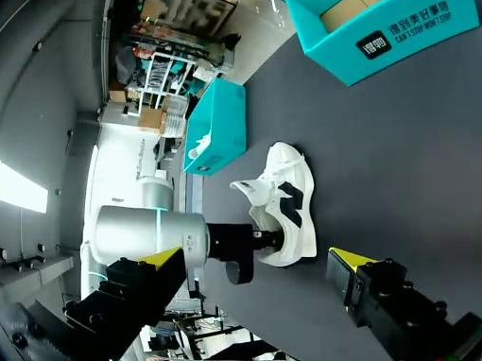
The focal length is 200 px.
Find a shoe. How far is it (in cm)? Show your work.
Position in the image: (280, 194)
Opposite edges: (265, 166), (300, 257)
Apparent span = sqrt((300 - 265)^2 + (257 - 166)^2) = 97 px
Actual span: about 21.8 cm
Distance from the camera = focal length * actual span / apparent span = 200 * 21.8 / 97 = 44.9 cm
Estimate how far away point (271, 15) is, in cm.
222.6
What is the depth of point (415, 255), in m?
0.223
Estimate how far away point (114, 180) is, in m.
3.820
